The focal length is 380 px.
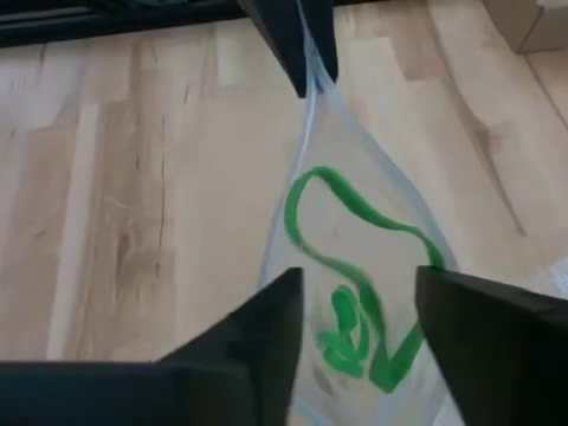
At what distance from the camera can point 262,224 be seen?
305mm

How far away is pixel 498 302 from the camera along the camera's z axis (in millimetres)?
69

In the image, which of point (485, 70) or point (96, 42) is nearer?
point (485, 70)

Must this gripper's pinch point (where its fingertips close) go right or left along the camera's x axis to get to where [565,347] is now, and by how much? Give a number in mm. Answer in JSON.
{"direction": "right", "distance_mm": 19}

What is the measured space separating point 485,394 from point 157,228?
28.4 cm

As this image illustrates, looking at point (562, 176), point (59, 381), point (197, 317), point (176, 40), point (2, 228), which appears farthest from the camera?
point (176, 40)

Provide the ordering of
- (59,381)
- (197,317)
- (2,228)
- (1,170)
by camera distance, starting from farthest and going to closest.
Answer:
(1,170)
(2,228)
(197,317)
(59,381)

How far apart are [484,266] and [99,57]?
16.37 inches

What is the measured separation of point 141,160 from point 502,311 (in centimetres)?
32.9

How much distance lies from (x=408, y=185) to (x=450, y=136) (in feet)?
0.216

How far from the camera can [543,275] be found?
26.3cm

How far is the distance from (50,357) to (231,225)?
15.0 centimetres

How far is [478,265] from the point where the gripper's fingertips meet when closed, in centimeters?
20.6

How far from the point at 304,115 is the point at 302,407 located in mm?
240

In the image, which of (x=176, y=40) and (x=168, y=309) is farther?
(x=176, y=40)

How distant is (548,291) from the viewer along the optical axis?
0.256 metres

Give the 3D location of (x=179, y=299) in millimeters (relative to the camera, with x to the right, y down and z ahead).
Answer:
(-75, 63, 285)

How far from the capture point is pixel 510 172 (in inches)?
12.01

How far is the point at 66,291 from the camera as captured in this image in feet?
0.971

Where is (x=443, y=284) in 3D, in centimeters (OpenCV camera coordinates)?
(3.7, 1.7, 8.5)

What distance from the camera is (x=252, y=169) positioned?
12.99 inches

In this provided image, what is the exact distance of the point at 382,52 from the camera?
380 millimetres

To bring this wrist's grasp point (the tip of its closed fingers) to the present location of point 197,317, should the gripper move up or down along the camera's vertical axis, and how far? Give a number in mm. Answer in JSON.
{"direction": "down", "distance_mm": 55}

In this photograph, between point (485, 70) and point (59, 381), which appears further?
point (485, 70)

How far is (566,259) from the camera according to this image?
0.266 metres

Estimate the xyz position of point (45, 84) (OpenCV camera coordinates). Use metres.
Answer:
(-0.232, -0.126, 0.400)

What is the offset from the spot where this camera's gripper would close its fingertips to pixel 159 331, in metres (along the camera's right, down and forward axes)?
(-0.108, 0.064, 0.168)
